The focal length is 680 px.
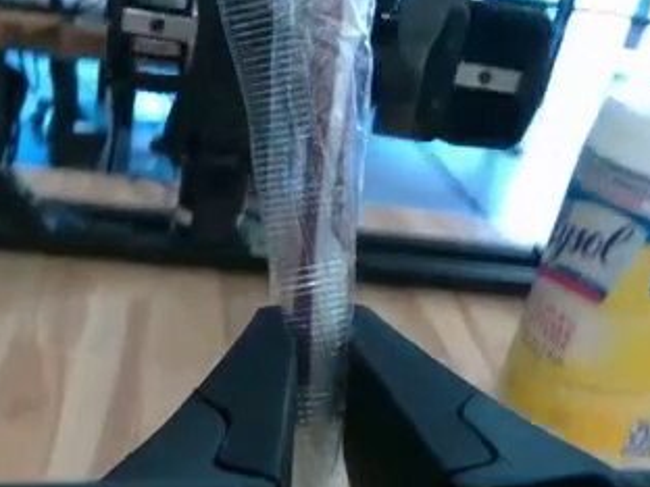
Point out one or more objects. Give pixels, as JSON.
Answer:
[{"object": "clear crinkly wrapper", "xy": [296, 130]}]

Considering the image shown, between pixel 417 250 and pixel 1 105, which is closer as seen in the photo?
pixel 417 250

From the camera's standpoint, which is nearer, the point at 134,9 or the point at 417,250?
the point at 134,9

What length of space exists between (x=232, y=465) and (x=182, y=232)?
0.495 m

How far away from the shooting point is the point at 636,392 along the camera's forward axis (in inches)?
15.39

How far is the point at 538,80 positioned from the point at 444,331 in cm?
27.5

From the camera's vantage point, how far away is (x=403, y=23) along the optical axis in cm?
27.4

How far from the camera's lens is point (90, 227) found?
20.50 inches

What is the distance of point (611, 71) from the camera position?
4754mm

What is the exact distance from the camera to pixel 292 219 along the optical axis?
0.097 m

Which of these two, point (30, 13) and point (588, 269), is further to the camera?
point (30, 13)

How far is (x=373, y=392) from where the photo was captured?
0.082 m

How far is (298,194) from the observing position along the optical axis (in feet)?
0.316

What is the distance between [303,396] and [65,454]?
0.959 feet

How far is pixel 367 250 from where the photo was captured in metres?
0.597

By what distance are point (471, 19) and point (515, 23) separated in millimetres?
19

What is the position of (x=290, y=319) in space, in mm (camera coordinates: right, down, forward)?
(-5, 11, 96)

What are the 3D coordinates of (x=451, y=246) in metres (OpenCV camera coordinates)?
(0.112, 0.002, 0.630)
